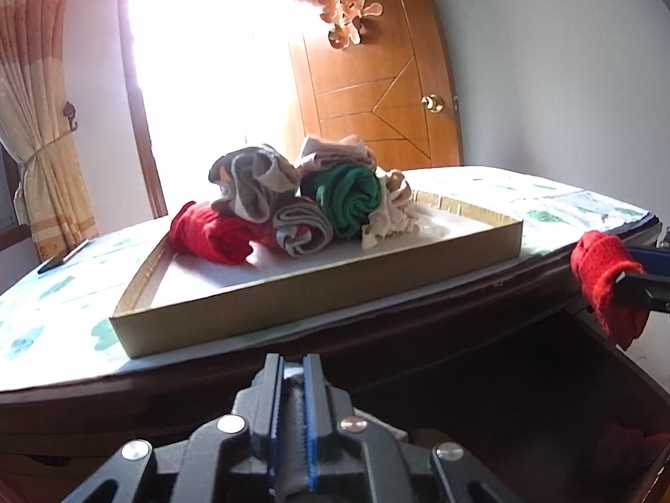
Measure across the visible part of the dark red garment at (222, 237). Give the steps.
Physical size ≈ 4.6 cm
Edges: (216, 262), (229, 213)
Size in the image = sqrt((229 - 216)^2 + (262 - 213)^2) = 51 px
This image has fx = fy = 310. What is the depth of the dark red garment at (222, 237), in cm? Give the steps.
Depth = focal length * physical size / size in the image = 310 * 4.6 / 51 = 28.0 cm
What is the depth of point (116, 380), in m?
0.15
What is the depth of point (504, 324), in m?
0.18
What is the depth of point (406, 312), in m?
0.18
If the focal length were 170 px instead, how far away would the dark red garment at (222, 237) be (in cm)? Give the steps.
Depth = focal length * physical size / size in the image = 170 * 4.6 / 51 = 15.3 cm
